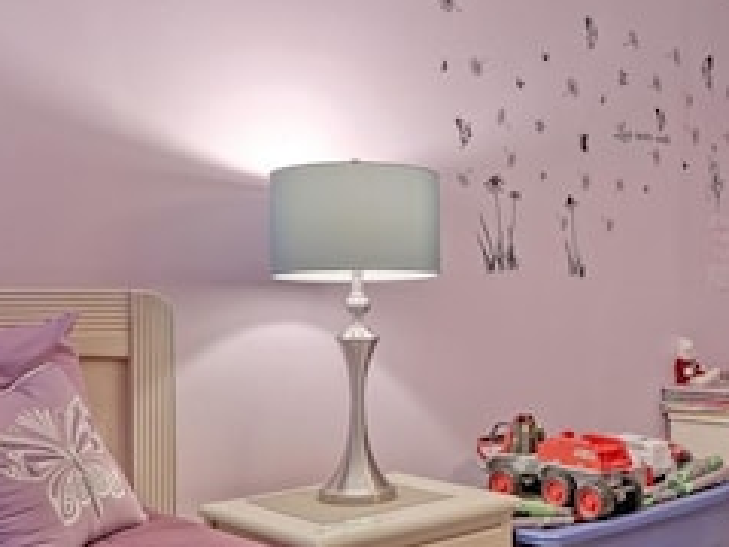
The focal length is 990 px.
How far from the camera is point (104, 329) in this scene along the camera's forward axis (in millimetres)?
2193

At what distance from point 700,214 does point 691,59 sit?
56 centimetres

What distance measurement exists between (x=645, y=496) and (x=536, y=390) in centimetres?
65

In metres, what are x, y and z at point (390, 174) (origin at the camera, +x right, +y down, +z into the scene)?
(0.06, -0.20, 2.14)

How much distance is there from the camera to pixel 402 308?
2.74 metres

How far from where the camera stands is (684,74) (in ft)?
11.6

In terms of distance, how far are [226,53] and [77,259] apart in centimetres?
61

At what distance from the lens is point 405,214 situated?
7.04 feet

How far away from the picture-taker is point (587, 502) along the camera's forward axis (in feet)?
7.74

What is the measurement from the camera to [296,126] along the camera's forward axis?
2.58m

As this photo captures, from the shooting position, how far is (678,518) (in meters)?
2.50

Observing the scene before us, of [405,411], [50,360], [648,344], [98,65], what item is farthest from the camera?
[648,344]

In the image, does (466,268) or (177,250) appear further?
(466,268)

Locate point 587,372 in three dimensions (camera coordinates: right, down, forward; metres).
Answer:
(0.73, 0.32, 3.18)

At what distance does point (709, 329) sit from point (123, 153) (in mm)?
2252

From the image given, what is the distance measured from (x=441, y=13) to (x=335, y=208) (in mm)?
987

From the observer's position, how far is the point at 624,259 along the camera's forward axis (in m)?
3.30

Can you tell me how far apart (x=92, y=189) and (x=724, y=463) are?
1.88 meters

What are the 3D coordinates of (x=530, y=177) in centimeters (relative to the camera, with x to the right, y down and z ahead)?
(51, -29, 305)

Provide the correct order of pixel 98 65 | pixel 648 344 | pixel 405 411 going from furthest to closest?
pixel 648 344 > pixel 405 411 > pixel 98 65

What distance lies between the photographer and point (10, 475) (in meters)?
1.62

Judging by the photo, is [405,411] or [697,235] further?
[697,235]

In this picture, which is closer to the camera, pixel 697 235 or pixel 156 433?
pixel 156 433
